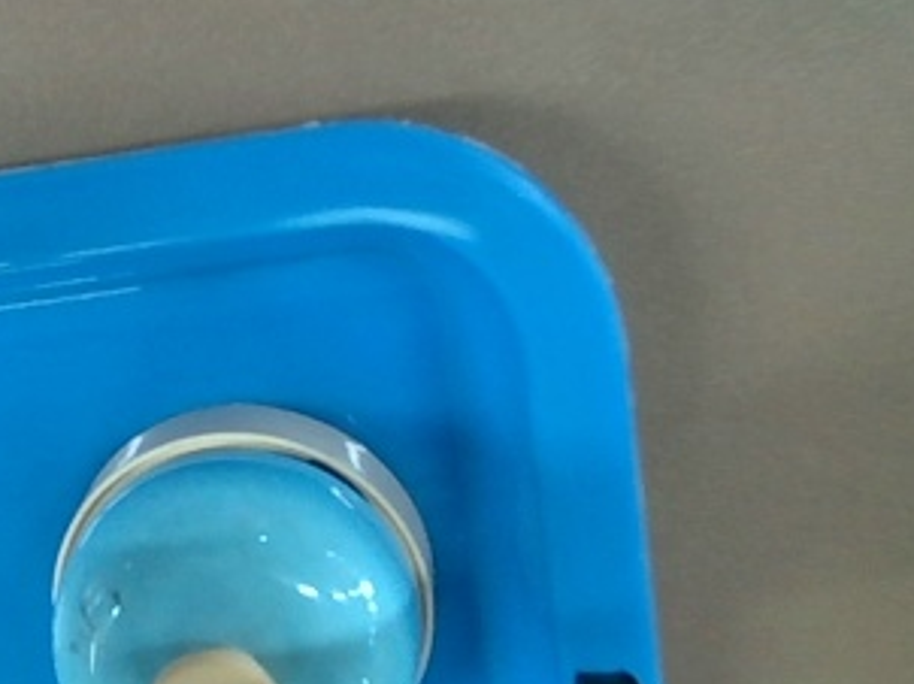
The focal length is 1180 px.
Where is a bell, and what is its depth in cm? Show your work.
Pixel: (240, 652)
Edge pixels: (55, 612), (431, 612)
Span in pixels = 431 − 55 = 376 px
Actual span ≈ 5.8 cm
Distance = focal length × actual span / span in pixels = 1180 × 5.8 / 376 = 18.2 cm
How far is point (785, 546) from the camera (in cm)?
20.0
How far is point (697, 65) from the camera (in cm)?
18.5
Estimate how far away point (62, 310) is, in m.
0.199
